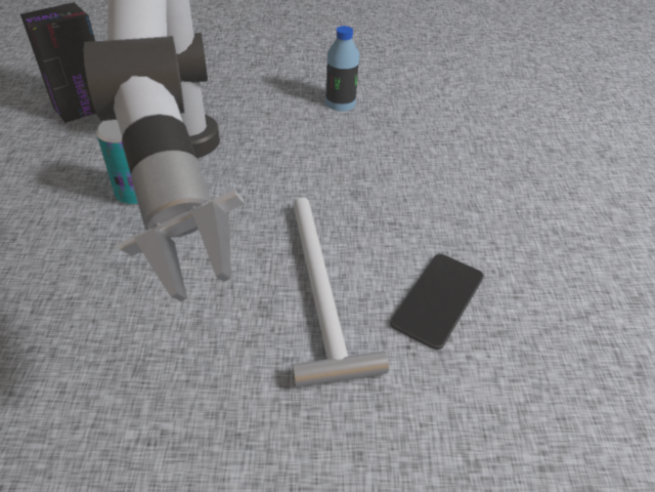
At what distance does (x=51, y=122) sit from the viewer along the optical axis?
1.023 metres

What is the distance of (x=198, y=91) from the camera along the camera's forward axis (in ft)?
2.979

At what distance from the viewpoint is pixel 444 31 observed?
4.423 feet

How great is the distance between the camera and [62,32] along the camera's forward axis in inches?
36.60

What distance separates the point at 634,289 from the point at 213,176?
654 millimetres

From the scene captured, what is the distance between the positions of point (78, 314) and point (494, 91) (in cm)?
88.6

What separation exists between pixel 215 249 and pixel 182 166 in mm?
81

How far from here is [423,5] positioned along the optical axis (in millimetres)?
1451

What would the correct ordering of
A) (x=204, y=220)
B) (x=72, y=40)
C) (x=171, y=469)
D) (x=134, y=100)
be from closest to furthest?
(x=204, y=220), (x=134, y=100), (x=171, y=469), (x=72, y=40)

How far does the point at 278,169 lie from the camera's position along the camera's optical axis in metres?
0.948

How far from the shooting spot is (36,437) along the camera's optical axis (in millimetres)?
606

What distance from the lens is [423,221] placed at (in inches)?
34.20

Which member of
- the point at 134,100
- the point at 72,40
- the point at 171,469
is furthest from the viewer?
the point at 72,40

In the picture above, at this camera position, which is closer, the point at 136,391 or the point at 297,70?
the point at 136,391

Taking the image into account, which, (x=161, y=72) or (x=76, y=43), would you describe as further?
(x=76, y=43)

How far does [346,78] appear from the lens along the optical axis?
40.77 inches

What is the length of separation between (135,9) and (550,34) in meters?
1.120

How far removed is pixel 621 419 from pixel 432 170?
481 mm

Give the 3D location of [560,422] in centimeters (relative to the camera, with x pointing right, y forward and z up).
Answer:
(26.3, 63.9, -19.9)

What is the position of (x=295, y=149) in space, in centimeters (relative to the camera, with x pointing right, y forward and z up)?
(-5.7, 99.1, 17.0)

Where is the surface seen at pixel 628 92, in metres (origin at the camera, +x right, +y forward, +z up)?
(0.624, 1.171, 0.317)

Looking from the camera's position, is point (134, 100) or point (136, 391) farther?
point (136, 391)

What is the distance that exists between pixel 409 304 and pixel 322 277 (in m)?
0.120
